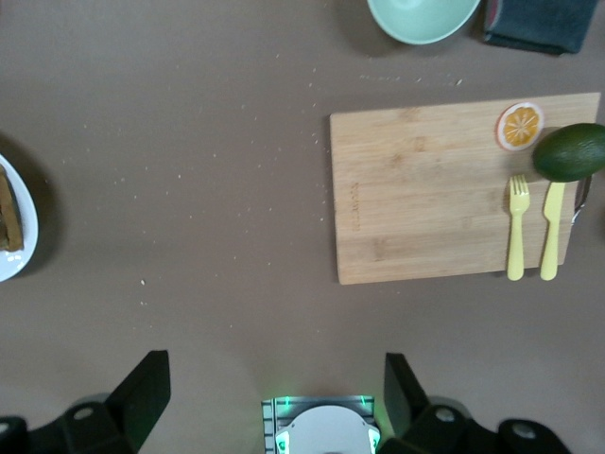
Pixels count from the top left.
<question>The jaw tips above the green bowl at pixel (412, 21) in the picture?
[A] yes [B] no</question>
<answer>B</answer>
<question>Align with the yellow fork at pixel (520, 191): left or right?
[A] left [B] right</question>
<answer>B</answer>
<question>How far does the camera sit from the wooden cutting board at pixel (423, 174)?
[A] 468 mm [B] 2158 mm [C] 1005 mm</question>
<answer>A</answer>
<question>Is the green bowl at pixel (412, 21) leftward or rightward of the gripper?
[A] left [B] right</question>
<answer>B</answer>
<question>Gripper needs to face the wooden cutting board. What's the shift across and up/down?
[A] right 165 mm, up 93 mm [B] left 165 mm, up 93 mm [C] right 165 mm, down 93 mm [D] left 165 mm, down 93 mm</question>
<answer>A</answer>
